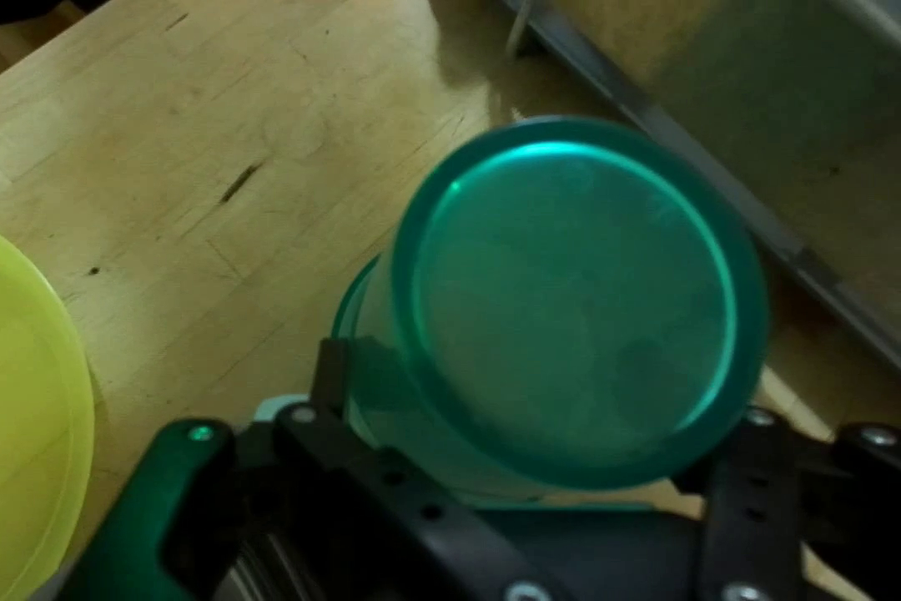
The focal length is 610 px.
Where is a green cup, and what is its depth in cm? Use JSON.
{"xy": [551, 320], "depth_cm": 10.3}
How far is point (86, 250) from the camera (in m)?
0.242
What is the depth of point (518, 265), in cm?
10.4
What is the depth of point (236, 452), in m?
0.114
